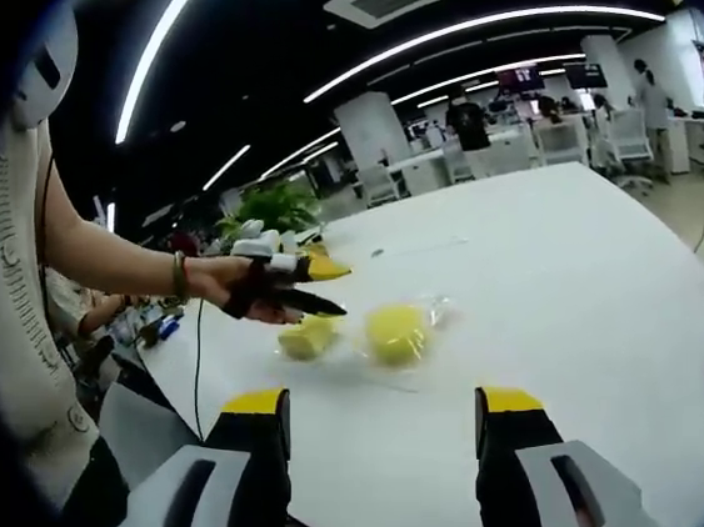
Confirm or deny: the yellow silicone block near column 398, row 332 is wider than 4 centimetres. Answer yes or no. yes
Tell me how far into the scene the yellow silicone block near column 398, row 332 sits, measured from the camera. roughly 32.2 centimetres
